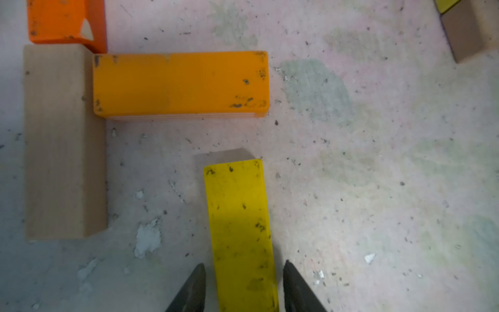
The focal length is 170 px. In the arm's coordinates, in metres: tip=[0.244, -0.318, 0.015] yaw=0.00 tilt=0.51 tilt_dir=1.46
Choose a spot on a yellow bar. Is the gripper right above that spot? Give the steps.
Yellow bar: at (240, 215)
Spot straight below the gripper: (244, 265)
Error right in the picture ≈ -0.002 m
Error up in the picture ≈ 0.028 m
Picture right, in the arm's axes = (cos(yaw), sin(yaw)) = (cos(0.00), sin(0.00)) = (1.000, 0.000)
Picture up, in the arm's axes = (-sin(yaw), cos(yaw)) = (0.000, 1.000)
Move = error right × picture right + error up × picture up = -0.002 × (1.000, 0.000) + 0.028 × (0.000, 1.000) = (-0.002, 0.028) m
New position = tip + move = (0.244, -0.318) + (-0.002, 0.028) = (0.242, -0.290) m
Distance to move = √((-0.002)² + 0.028²) = 0.028 m
Lined up (within 0.02 m)? 0.028 ≥ 0.02, so no
